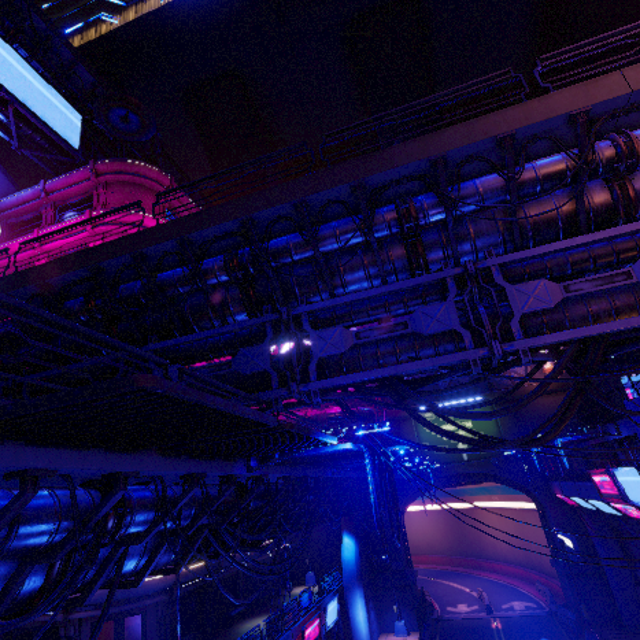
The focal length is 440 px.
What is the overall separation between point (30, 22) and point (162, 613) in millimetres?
39679

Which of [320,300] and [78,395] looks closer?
[78,395]

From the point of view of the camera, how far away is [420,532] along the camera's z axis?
7290 cm

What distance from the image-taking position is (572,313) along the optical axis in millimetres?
10834

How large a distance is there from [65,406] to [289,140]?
77576 mm

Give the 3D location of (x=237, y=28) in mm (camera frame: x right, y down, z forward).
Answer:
(-11013, -38851, 56522)

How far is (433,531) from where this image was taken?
232 ft

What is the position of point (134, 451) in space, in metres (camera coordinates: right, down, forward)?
(-2.70, 1.90, 6.24)

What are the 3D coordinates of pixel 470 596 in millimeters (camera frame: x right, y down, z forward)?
(15985, 29614, 49246)

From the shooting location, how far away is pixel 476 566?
204ft

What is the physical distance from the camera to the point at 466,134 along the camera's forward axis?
34.1ft

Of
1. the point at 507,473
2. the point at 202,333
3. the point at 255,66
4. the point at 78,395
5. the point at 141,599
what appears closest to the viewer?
the point at 78,395

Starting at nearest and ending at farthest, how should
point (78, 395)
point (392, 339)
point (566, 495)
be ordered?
point (78, 395)
point (392, 339)
point (566, 495)

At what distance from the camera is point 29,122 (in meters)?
31.5

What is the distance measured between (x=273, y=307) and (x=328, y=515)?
14.2 meters

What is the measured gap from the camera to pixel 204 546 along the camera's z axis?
11.3 metres

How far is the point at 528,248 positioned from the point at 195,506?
10337 mm

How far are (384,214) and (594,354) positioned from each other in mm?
5966

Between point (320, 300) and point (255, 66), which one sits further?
point (255, 66)

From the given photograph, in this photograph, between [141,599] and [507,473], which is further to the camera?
[507,473]

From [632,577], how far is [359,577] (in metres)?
20.0

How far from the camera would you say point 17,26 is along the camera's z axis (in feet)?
102

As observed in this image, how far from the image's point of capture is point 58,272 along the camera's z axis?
12782 millimetres
